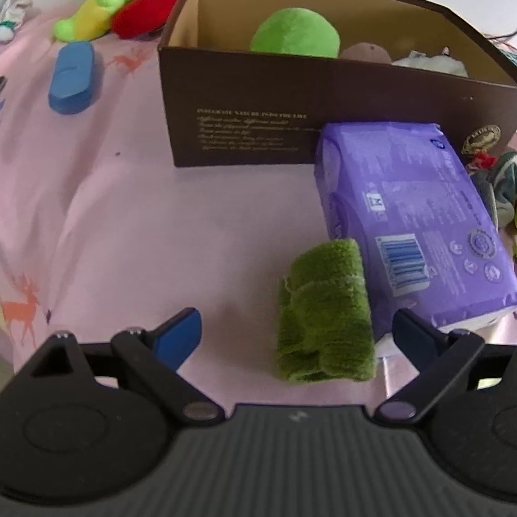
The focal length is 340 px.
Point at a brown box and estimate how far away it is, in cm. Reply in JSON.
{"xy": [236, 105], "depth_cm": 20.6}
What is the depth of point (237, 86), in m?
0.193
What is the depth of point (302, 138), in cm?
24.1
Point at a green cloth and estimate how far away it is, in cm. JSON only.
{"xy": [324, 329], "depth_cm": 14.6}
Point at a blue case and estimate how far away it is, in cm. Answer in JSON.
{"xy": [71, 83], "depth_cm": 28.0}
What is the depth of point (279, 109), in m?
0.212
